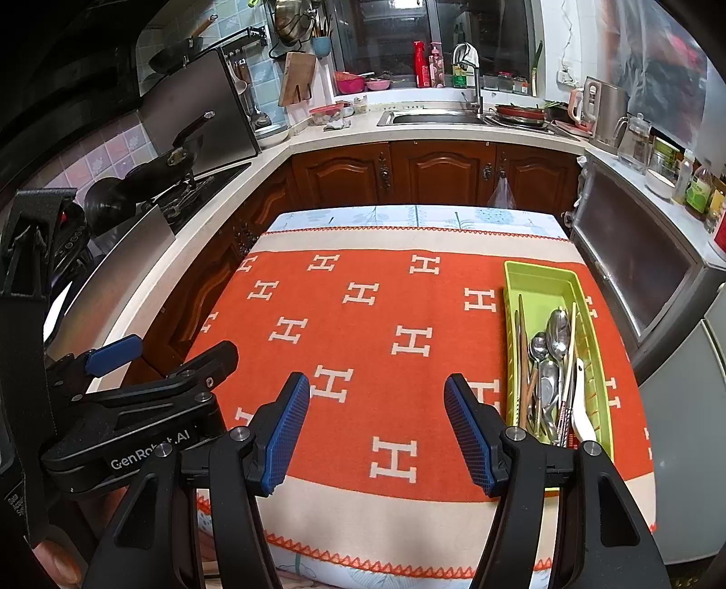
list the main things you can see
Table, patterned cloth, green basket, utensils, sink, kettle, cabinets, gripper jaws
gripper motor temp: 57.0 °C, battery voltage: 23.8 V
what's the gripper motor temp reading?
57.0 °C
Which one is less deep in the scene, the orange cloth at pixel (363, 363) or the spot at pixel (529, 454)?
spot at pixel (529, 454)
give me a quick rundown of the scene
This is a kitchen with wooden cabinets and pale counters wrapped around a table covered by an orange and cream cloth with white H shapes. A green basket of spoons and chopsticks sits on the right of the table. Black gripper jaws with blue pads are in the foreground, and there's a sink under the window at the back.
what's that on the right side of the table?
It's a green plastic basket holding spoons, chopsticks and other utensils.
